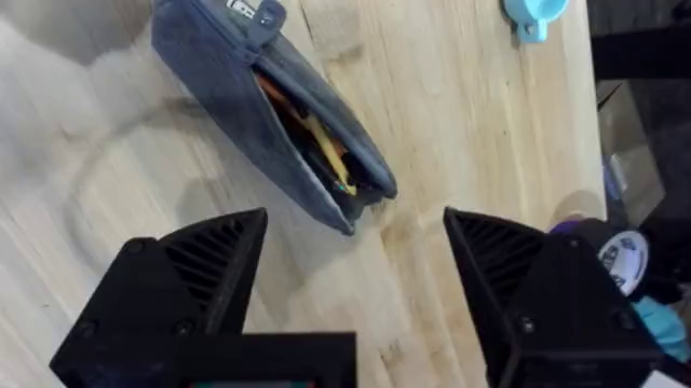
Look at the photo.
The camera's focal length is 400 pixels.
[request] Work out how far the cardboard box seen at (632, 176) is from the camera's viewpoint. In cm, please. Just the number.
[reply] 172.5
